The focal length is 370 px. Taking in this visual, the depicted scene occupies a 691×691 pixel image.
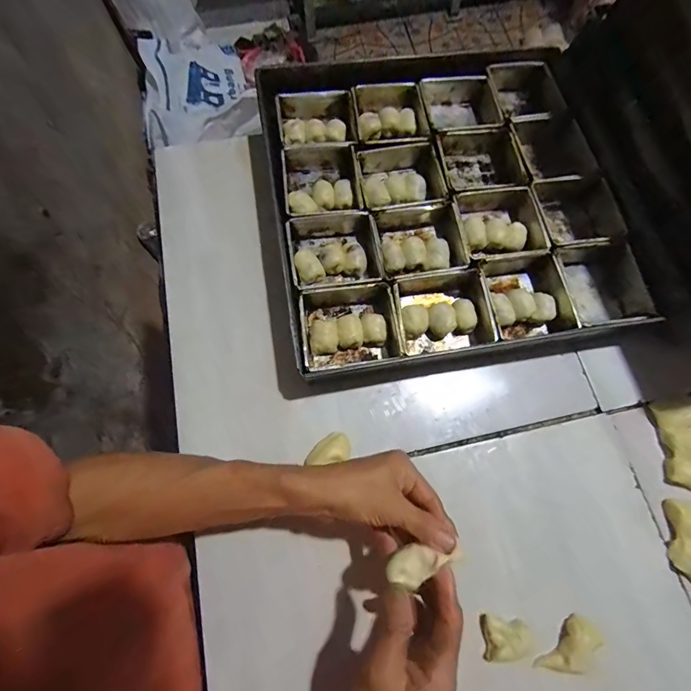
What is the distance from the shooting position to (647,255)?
1.476 feet

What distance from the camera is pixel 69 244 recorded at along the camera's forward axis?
843 millimetres

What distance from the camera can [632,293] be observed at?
46.3 centimetres

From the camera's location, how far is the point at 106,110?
93.2cm

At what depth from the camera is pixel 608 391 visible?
0.449 meters

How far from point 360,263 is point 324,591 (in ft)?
1.221

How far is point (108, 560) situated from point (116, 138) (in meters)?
1.114

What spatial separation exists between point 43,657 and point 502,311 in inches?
19.64

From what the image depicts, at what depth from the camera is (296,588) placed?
1.277 ft

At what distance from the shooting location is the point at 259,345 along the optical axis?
27.23 inches

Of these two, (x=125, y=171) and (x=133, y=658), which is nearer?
(x=133, y=658)

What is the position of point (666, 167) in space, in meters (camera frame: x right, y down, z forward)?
(0.383, -0.212, 0.436)

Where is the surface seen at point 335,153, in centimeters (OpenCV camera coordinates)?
(-1.4, -26.7, 50.7)

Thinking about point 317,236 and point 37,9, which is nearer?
point 317,236

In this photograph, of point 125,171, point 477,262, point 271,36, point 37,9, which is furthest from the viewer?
point 271,36

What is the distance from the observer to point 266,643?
0.365 meters

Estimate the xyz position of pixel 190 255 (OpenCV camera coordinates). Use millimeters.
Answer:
(-227, -132, 532)

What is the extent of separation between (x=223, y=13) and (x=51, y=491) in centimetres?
205.7

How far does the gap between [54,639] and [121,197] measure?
1167mm

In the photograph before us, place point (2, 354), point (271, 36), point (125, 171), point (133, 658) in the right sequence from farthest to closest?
point (271, 36)
point (125, 171)
point (2, 354)
point (133, 658)

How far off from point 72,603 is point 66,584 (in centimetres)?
1.4

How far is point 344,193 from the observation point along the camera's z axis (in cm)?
48.8
